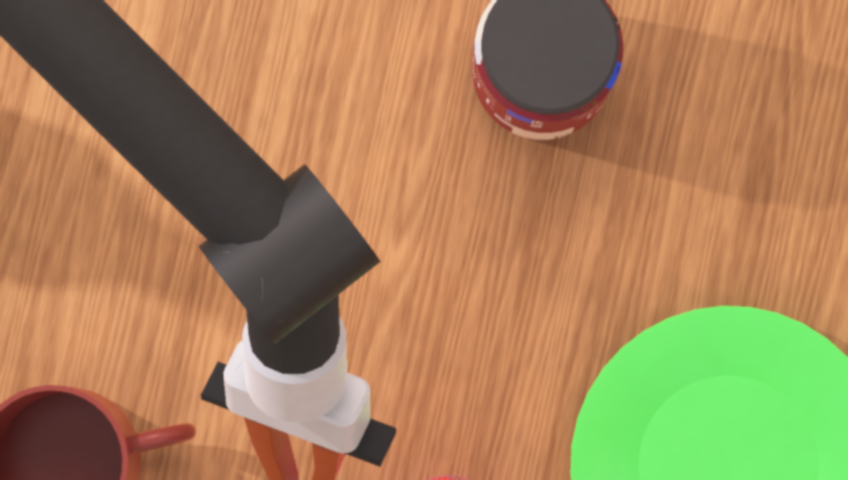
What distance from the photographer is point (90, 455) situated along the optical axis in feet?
5.893

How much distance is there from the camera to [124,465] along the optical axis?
1.720m

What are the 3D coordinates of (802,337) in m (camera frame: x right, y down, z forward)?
(0.216, 0.056, 1.789)

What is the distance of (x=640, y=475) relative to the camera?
1.795 meters

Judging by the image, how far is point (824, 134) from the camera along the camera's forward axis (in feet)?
5.942

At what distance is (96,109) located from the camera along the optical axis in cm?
128.5

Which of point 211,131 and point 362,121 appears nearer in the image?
point 211,131

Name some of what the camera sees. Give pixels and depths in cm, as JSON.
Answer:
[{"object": "mug", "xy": [74, 437], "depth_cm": 179.7}]

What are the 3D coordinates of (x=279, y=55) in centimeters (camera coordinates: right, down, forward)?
(-8.4, -10.7, 181.5)

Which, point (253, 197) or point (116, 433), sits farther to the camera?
point (116, 433)

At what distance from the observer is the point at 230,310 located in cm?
180.5

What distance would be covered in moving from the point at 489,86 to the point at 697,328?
0.658ft

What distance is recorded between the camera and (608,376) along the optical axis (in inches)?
70.36

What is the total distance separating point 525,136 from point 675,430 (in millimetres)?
189

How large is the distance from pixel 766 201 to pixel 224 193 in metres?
0.585

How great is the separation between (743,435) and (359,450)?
1.375 feet

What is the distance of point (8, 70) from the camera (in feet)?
5.952

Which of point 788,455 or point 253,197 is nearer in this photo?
point 253,197
